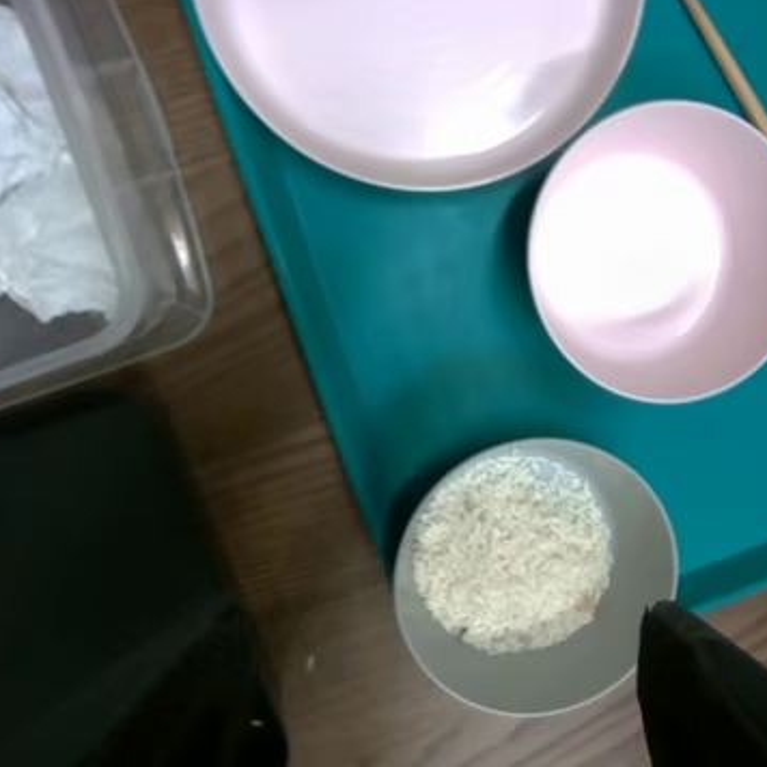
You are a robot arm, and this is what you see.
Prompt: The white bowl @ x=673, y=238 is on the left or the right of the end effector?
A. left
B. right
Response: B

